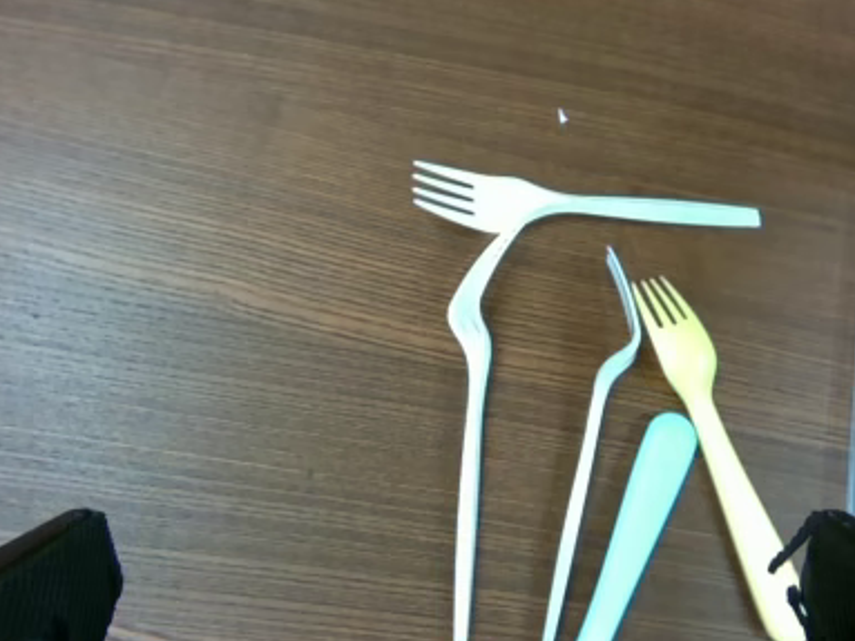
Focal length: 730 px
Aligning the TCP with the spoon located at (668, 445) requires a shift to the right.
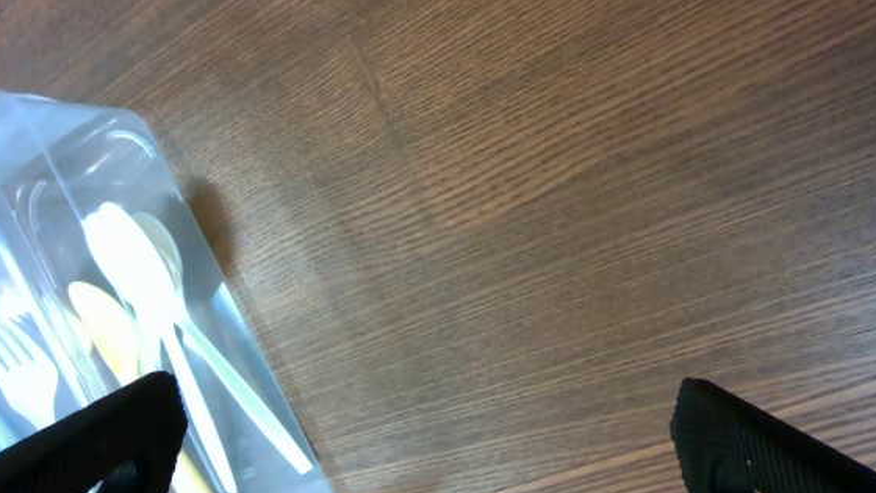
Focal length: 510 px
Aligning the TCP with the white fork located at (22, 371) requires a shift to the left.
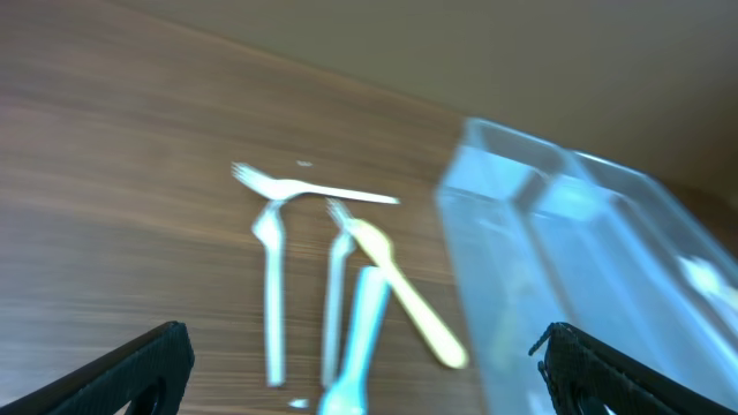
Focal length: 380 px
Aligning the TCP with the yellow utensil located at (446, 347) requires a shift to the right.
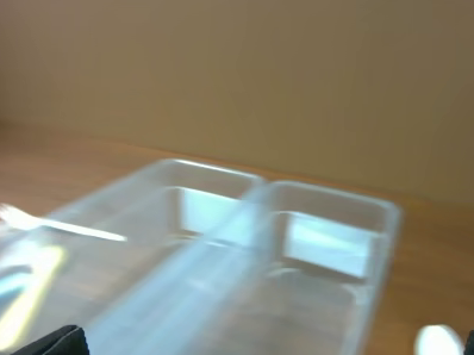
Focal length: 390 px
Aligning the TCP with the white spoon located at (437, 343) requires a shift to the right.
